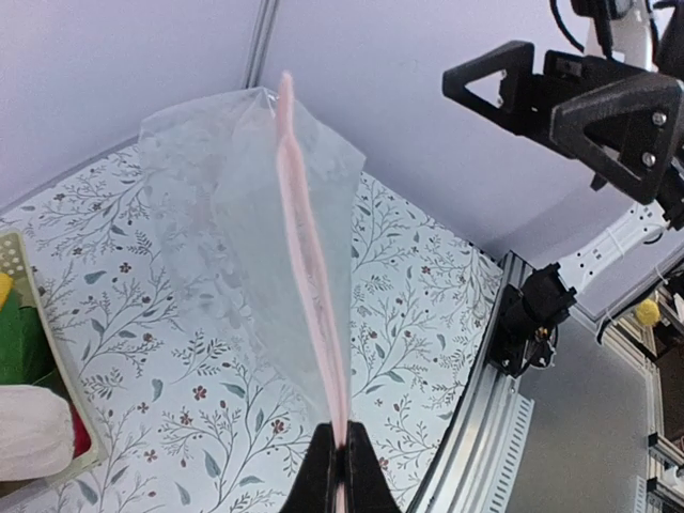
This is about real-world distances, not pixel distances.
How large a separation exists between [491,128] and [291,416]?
23.67 inches

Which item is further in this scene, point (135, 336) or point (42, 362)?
point (135, 336)

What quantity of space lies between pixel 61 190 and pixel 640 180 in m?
0.690

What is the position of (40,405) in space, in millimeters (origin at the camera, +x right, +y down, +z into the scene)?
(-228, 117, 196)

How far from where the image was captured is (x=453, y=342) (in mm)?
537

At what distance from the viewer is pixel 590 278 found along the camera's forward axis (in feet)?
1.474

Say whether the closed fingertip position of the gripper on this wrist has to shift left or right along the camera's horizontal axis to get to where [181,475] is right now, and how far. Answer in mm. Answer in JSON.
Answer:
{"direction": "left", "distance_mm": 163}

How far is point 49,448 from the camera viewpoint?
0.183 meters

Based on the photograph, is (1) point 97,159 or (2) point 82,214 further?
(1) point 97,159

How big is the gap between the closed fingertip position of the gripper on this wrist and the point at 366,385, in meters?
0.373

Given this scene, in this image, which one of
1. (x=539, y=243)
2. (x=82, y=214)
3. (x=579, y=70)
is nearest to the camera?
(x=579, y=70)

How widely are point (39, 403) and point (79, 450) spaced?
61 millimetres

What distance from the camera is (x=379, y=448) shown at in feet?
1.292

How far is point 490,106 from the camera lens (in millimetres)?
205

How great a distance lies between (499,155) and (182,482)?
72.8cm

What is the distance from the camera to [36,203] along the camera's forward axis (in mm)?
439

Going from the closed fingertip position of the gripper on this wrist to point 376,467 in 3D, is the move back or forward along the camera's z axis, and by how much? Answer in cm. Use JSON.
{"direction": "back", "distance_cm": 2.4}

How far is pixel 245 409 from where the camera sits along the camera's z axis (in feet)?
1.239

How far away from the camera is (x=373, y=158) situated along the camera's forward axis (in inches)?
31.28

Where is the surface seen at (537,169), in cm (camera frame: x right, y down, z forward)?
(38.5, -15.9, 62.4)

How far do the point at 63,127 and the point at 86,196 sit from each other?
12.5cm

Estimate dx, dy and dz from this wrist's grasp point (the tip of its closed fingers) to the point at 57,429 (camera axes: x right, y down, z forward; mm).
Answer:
(-214, 83, 104)

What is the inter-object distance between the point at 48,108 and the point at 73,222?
18.8 centimetres

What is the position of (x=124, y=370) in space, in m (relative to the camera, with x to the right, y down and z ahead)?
(-0.245, 0.136, 0.354)

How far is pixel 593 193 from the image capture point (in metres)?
0.581

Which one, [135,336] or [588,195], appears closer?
[135,336]

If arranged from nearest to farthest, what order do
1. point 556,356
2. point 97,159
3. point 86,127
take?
point 86,127, point 97,159, point 556,356
